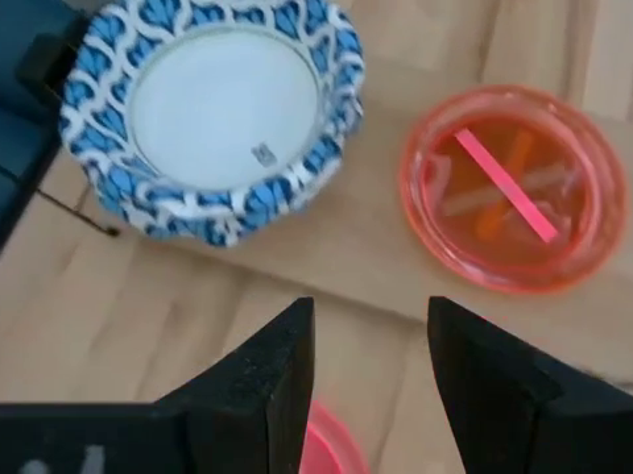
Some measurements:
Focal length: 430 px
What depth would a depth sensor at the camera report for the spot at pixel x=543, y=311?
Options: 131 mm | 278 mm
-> 278 mm
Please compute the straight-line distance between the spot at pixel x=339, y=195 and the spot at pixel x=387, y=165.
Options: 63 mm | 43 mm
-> 43 mm
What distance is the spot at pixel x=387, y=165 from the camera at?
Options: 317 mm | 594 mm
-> 317 mm
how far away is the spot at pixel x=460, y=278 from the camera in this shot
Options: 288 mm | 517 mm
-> 288 mm
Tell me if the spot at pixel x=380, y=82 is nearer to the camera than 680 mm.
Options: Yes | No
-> Yes
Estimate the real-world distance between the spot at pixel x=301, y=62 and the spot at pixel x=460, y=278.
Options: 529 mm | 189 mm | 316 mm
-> 189 mm
